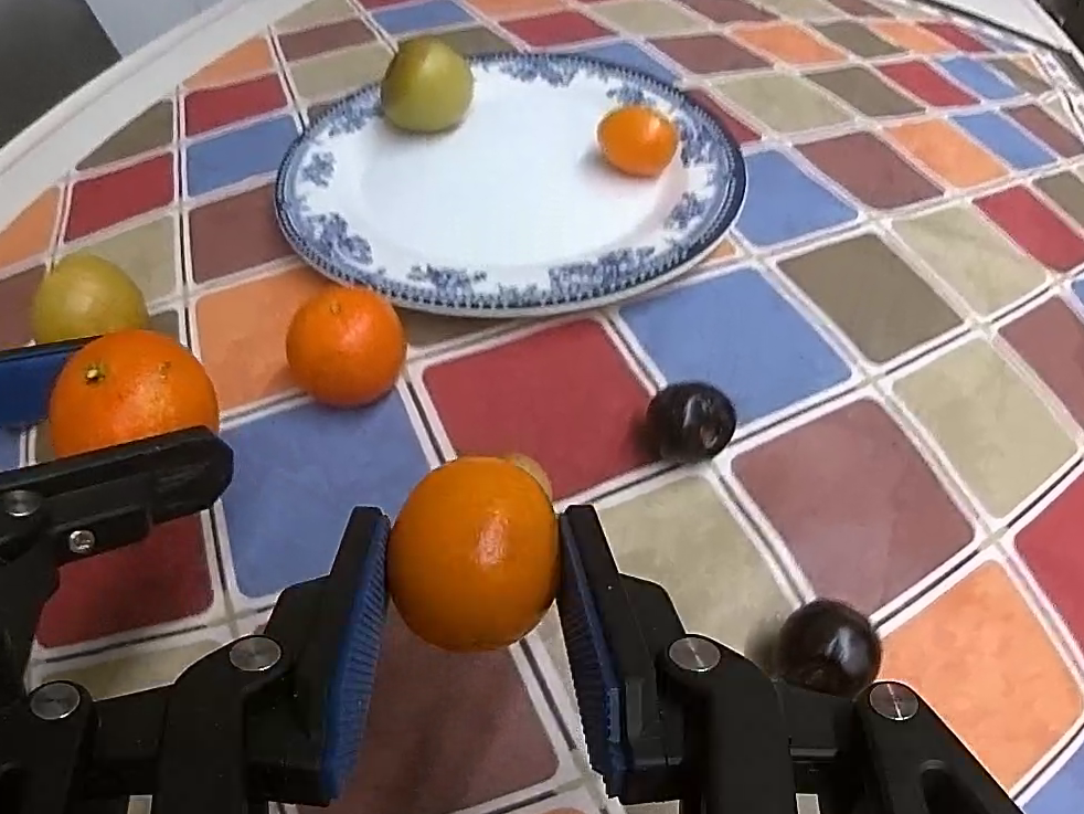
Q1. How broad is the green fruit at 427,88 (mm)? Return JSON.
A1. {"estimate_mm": 45}

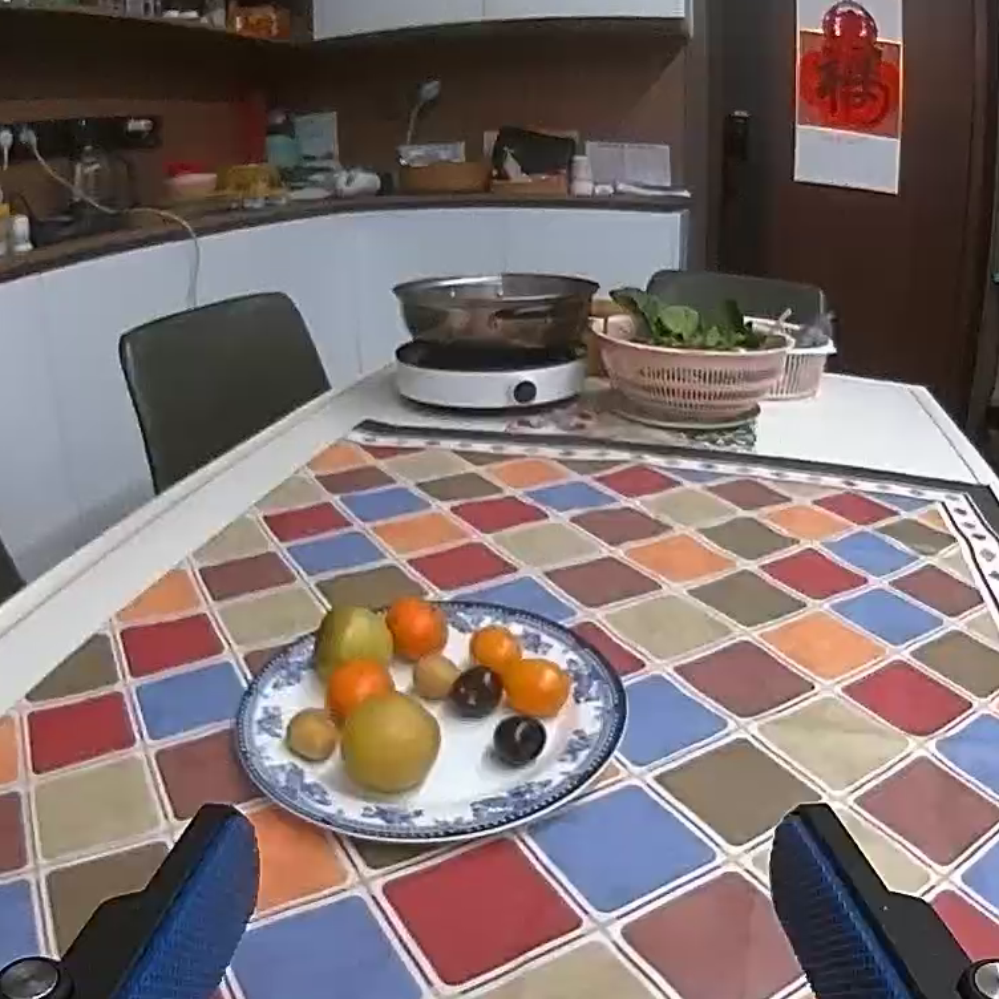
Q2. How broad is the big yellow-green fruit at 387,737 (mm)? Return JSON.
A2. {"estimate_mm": 47}

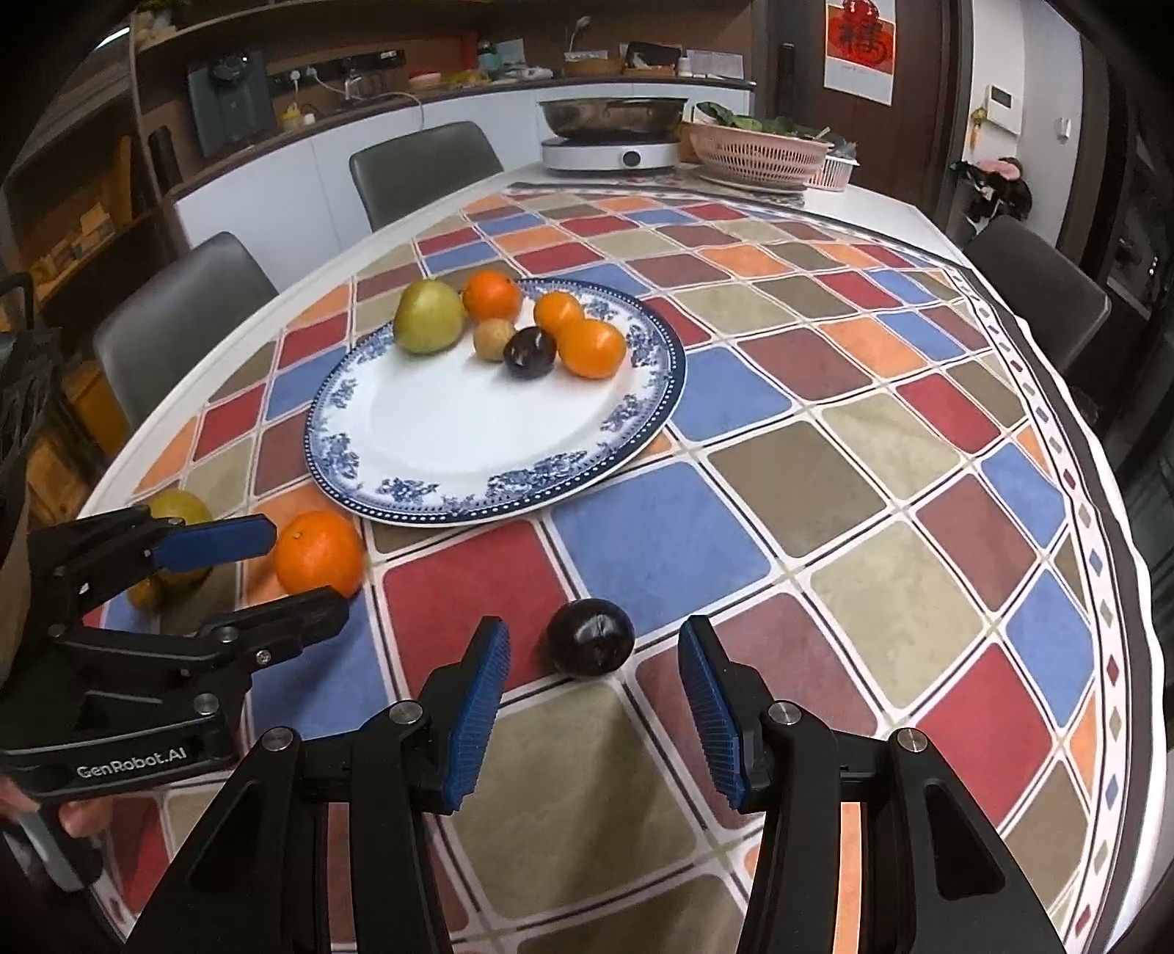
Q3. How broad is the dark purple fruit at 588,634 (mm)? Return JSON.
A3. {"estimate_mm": 27}

